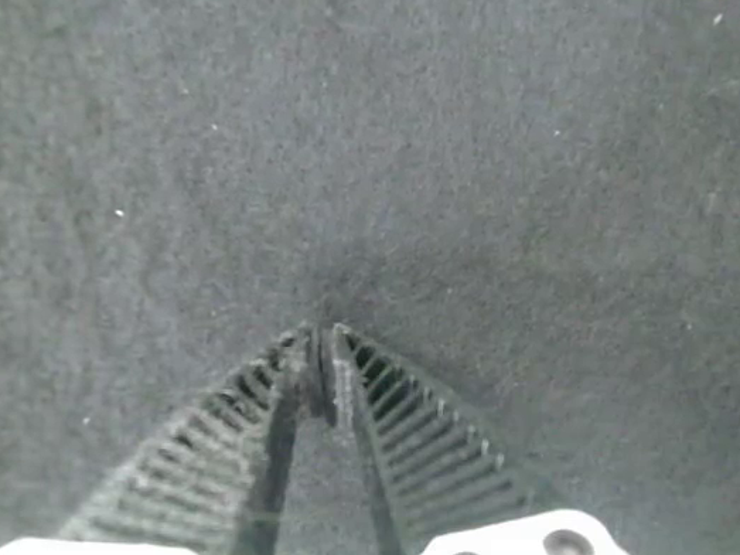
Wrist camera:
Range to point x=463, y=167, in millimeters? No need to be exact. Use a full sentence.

The depth of point x=463, y=167 is 145 mm.

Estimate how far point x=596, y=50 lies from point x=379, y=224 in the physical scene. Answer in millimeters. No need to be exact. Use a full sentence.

A straight line from point x=379, y=224 to point x=596, y=50 would be 61 mm long.

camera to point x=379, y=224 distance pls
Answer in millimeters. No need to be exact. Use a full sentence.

The camera depth at point x=379, y=224 is 148 mm.

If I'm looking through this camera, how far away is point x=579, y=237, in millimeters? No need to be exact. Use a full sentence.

The photo places point x=579, y=237 at a depth of 147 mm.

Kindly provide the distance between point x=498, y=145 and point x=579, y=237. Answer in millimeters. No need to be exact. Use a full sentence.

distance from point x=498, y=145 to point x=579, y=237 is roughly 28 mm

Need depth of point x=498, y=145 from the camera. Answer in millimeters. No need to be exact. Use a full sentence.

The distance from the camera to point x=498, y=145 is 143 mm.

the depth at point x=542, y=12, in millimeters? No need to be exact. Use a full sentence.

Along the camera's viewing axis, point x=542, y=12 is 138 mm out.

